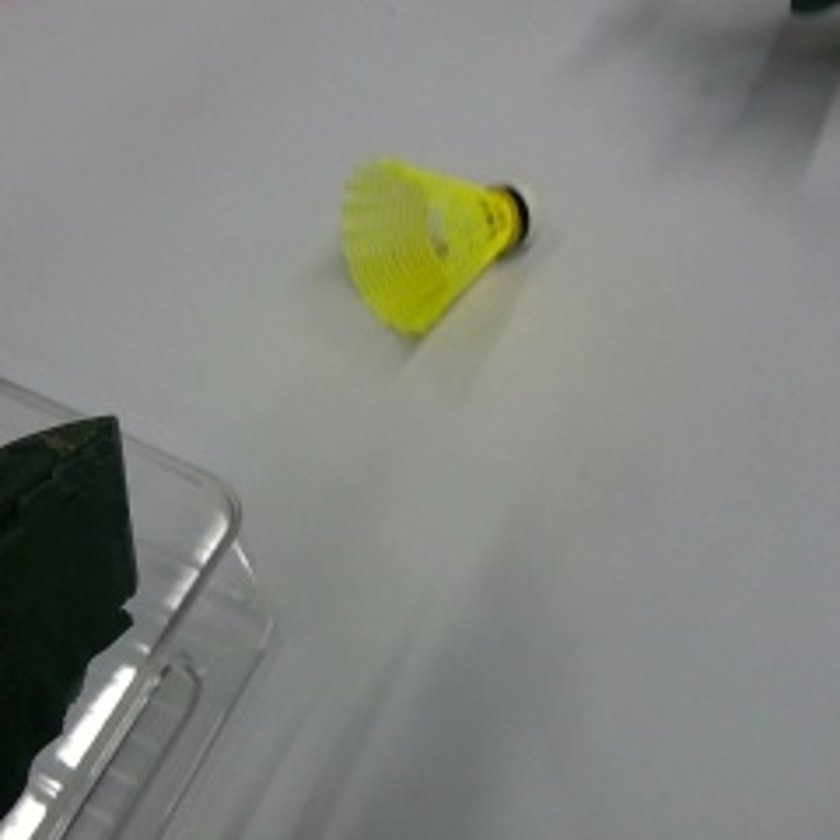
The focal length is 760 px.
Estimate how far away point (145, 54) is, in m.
0.387
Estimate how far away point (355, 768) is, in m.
0.217
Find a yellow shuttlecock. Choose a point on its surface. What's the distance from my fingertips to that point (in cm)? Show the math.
Where the fingertips would meet: at (499, 470), depth: about 11.4 cm
Yellow shuttlecock: at (428, 243), depth: about 29.7 cm
Ahead = object depth - fingertip depth = 29.7 - 11.4 = 18.3 cm
Right of the fingertips: about -1.2 cm
Down from the fingertips: about -7.7 cm
Straight-line distance = sqrt(ahead^2 + right^2 + down^2) = sqrt(18.3^2 + (-1.2)^2 + (-7.7)^2) = 19.9 cm
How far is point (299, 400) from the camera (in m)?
0.281
